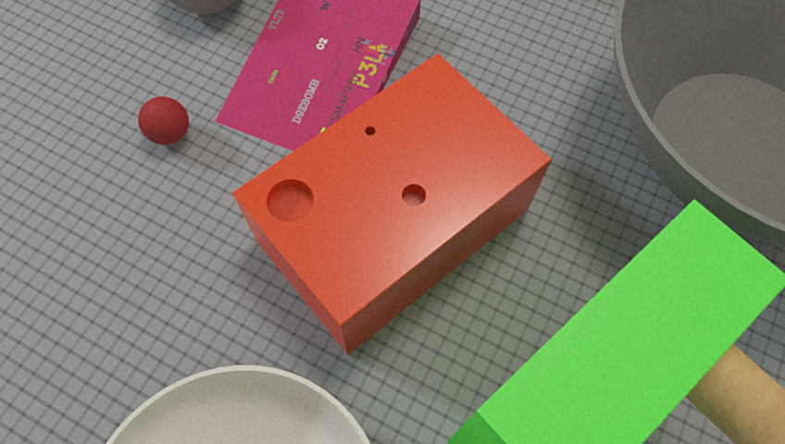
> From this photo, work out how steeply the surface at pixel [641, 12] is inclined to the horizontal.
63 deg.
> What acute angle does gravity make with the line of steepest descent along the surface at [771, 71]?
36 deg.
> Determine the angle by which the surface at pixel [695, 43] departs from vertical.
34 deg.
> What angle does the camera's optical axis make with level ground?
66 deg.
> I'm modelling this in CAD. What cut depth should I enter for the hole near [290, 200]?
0.3 inches.
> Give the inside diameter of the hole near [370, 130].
0.2 inches.
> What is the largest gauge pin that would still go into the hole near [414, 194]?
0.5 inches.
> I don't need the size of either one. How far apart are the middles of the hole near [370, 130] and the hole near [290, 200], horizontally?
2.1 inches.
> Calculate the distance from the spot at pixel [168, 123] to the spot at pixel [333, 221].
5.2 inches.
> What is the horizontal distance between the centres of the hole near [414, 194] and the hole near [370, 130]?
1.6 inches.
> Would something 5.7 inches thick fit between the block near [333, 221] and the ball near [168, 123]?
No.
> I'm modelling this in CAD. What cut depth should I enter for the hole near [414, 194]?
0.4 inches.
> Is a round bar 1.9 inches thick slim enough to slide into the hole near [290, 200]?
No.
